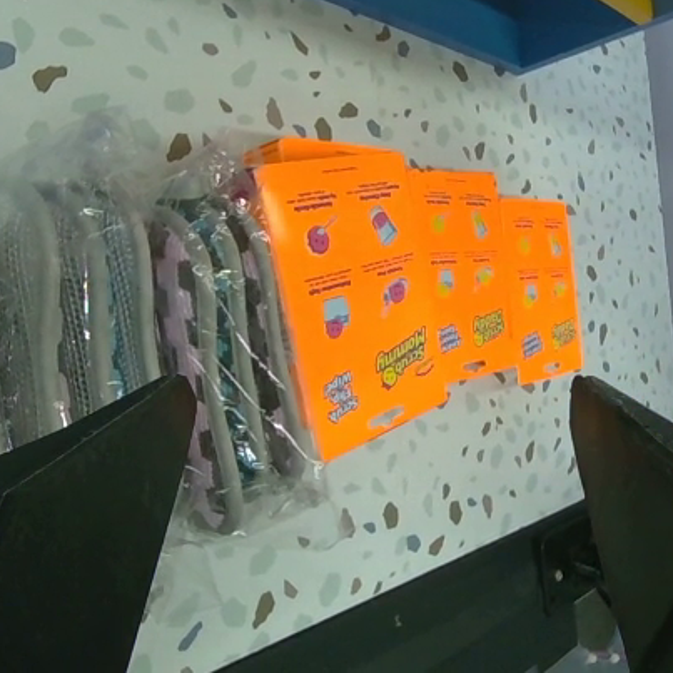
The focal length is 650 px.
Prompt: Suppose a tracker confused the two and placed the orange packet at (343, 229) at the bright-orange rectangular packet at (458, 204)'s location. In the image, is its error toward the right or left?
Response: right

Prompt: Counting items across the picture from one side, which side, right or left, should you count from for the bright-orange rectangular packet at (458, 204) to be counted before the orange packet at (343, 229)?
Response: right

